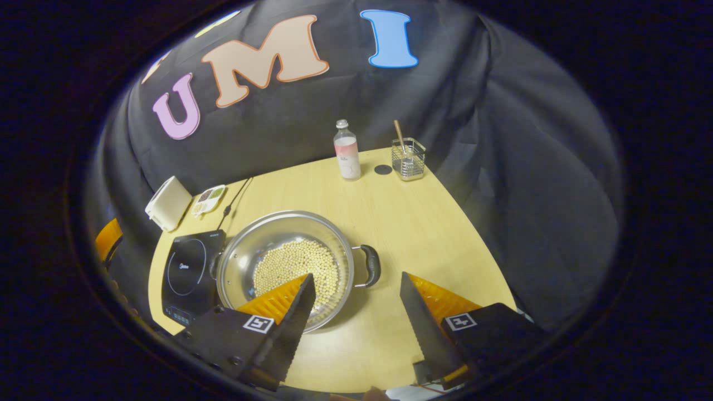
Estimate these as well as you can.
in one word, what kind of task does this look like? cooking
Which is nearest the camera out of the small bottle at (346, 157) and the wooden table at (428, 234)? the wooden table
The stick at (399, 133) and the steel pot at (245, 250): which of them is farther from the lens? the stick
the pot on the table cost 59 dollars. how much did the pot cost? the pot cost 59 dollars.
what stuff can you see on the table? there's a metal pot with pale round bits in it, a black cooktop, a bottle, a wire holder with a stick in it, a white boxy thing and a small divided tray.
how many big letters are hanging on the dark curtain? at least three
